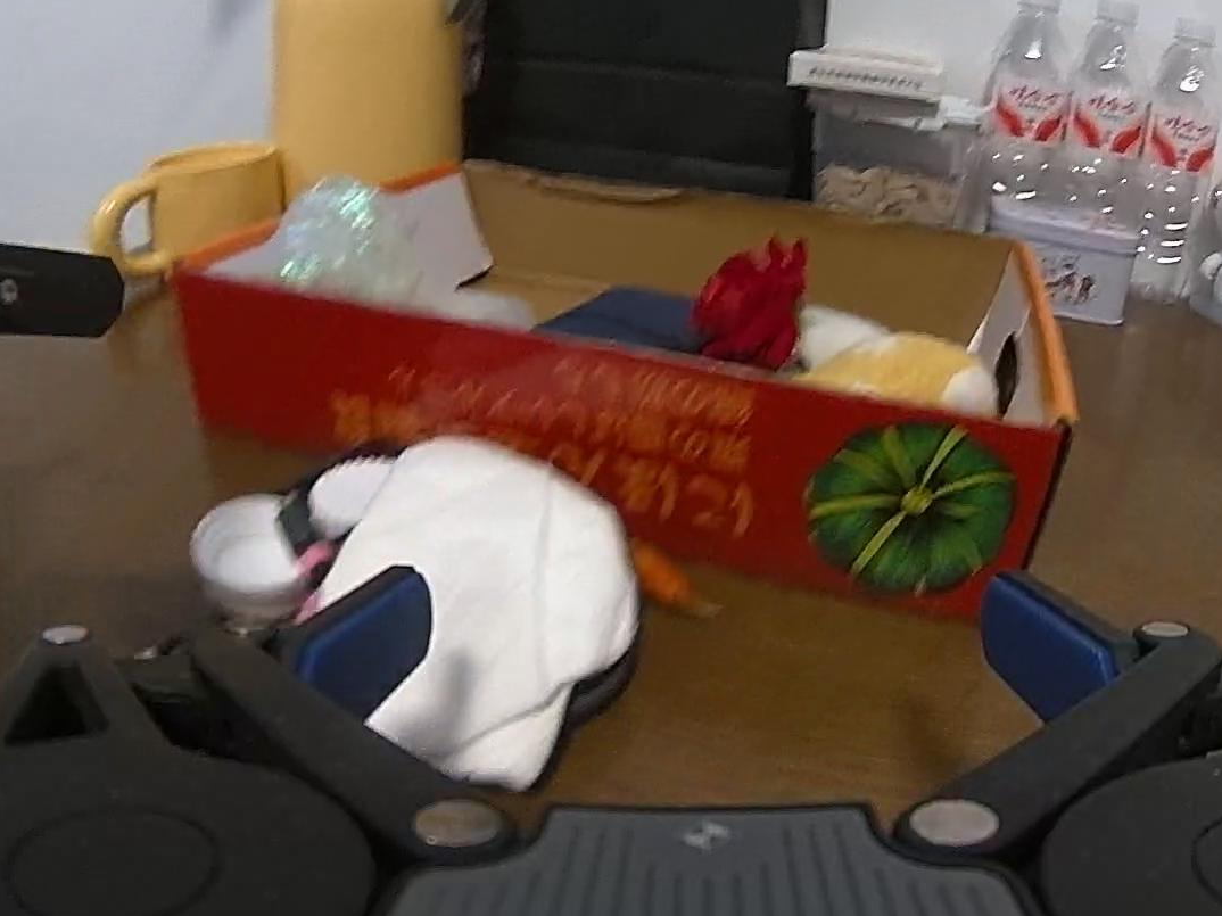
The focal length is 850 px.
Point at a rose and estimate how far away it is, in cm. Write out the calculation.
Pixel: (742, 311)
Edge pixels: (701, 292), (797, 306)
Size in the image = sqrt((797 - 701)^2 + (306 - 292)^2) = 97 px
Actual size: about 3.5 cm
Distance = focal length * actual size / size in the image = 850 * 3.5 / 97 = 30.7 cm
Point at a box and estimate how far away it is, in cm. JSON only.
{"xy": [749, 470], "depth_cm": 24.3}
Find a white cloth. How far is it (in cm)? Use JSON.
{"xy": [521, 558], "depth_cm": 21.0}
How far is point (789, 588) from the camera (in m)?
0.257
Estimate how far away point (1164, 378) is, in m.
0.453
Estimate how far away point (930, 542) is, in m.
0.236
